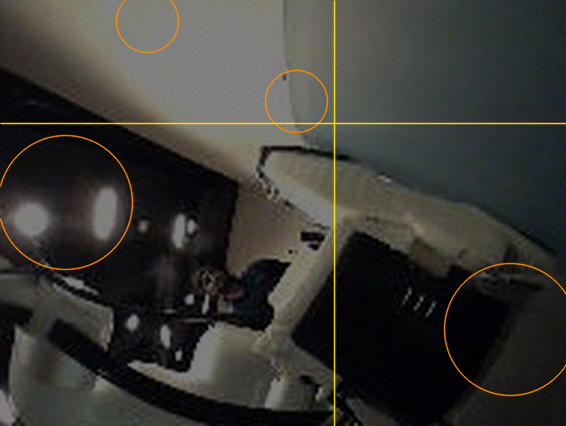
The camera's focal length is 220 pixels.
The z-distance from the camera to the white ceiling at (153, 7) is 0.69 meters.
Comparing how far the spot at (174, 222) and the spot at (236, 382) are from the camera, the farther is the spot at (174, 222).
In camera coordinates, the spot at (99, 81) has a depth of 1.33 meters.
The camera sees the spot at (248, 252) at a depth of 5.42 meters.
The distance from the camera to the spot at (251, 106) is 1.65 meters.
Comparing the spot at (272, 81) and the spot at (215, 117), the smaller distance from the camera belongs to the spot at (272, 81).
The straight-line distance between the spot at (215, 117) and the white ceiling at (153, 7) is 1.22 meters.
